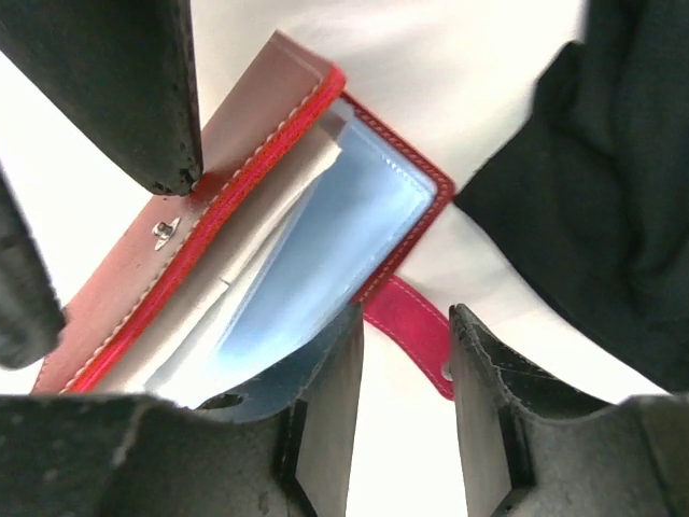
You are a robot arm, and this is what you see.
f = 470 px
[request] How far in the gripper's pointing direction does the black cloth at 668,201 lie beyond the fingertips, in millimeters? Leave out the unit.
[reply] 37
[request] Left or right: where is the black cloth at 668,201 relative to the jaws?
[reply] right
